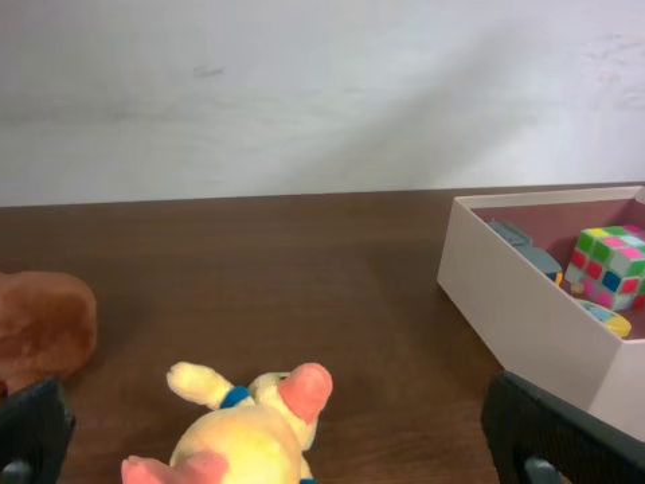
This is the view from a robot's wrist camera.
Query: If you trim the photo inward from its right edge, which gets cut off first, the plush located at (20, 315) or the cube located at (624, 262)?
Result: the cube
Query: If the gripper and the cube located at (624, 262) were listed in the camera's left-to-right order, would the cube located at (624, 262) come first?
Result: no
